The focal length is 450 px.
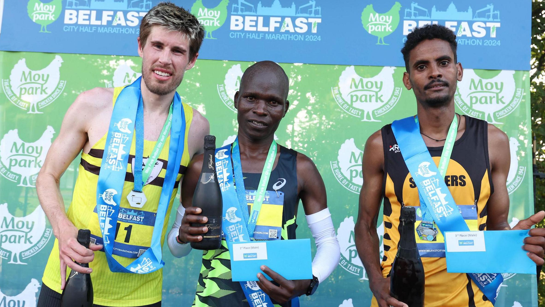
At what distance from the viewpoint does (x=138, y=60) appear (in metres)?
4.08

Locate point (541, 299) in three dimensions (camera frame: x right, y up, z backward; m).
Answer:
(3.08, -1.66, -5.15)

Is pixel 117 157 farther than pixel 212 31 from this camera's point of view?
No

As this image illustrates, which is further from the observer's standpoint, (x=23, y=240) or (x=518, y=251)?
(x=23, y=240)

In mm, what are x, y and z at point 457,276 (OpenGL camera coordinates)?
(837, -555, -2028)

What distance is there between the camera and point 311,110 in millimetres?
3980

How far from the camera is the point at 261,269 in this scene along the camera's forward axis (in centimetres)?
177

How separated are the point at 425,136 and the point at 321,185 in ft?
1.87

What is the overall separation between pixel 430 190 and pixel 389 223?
266mm

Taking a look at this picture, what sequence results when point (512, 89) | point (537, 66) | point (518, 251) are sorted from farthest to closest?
point (537, 66) > point (512, 89) > point (518, 251)

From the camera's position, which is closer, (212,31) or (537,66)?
(212,31)

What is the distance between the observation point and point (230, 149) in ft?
7.08

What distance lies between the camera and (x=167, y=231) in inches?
171

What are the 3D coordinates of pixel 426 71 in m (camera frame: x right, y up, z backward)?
(0.75, 0.40, -2.18)

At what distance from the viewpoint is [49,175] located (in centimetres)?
221

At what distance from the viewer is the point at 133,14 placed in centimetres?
406

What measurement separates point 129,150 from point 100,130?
21cm

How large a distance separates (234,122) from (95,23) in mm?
1558

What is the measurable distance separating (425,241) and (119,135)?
153 centimetres

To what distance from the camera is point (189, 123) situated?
238 cm

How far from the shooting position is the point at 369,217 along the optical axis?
89.2 inches

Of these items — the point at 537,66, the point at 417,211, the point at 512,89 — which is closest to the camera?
the point at 417,211

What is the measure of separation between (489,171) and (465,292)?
568 millimetres
